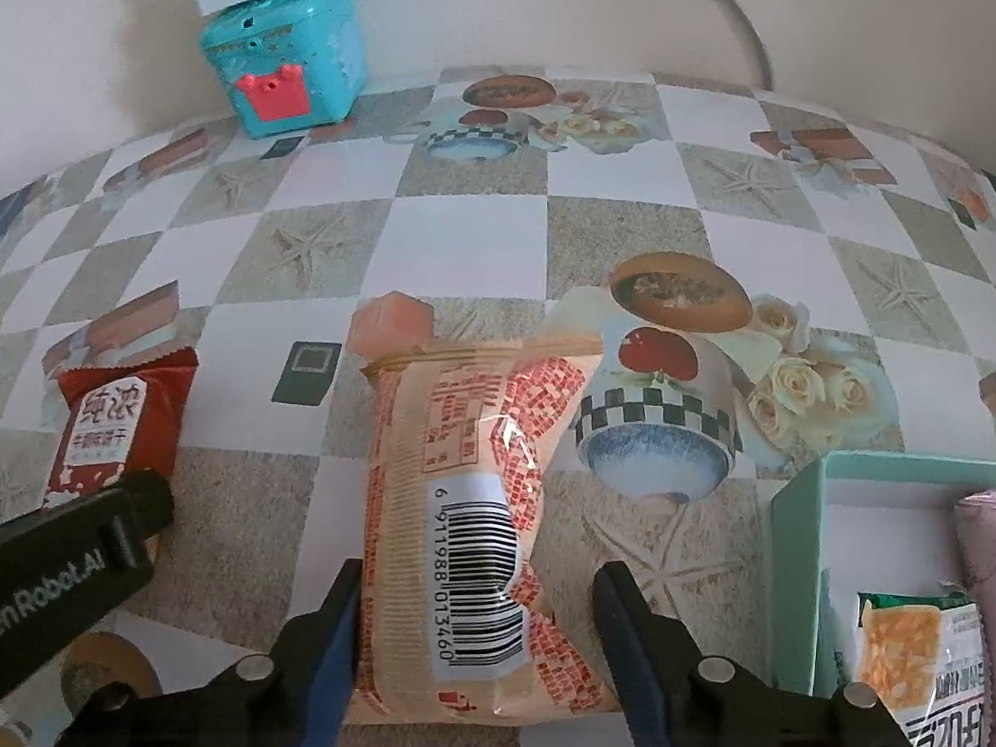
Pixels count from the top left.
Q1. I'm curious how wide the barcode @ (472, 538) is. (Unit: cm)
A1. The estimated width of the barcode @ (472, 538) is 1.6cm.

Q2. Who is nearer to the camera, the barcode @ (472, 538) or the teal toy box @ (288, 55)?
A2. Of the barcode @ (472, 538) and the teal toy box @ (288, 55), the one in front from the camera's view is the barcode.

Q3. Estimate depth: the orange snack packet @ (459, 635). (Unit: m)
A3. The camera sees the orange snack packet @ (459, 635) at a depth of 0.086m.

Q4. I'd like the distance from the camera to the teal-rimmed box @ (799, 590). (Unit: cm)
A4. The distance between the lens and the teal-rimmed box @ (799, 590) is 9.9cm.

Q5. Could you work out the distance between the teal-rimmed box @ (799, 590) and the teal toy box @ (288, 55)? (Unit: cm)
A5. As the crow flies, the teal-rimmed box @ (799, 590) to the teal toy box @ (288, 55) is 31.0cm.

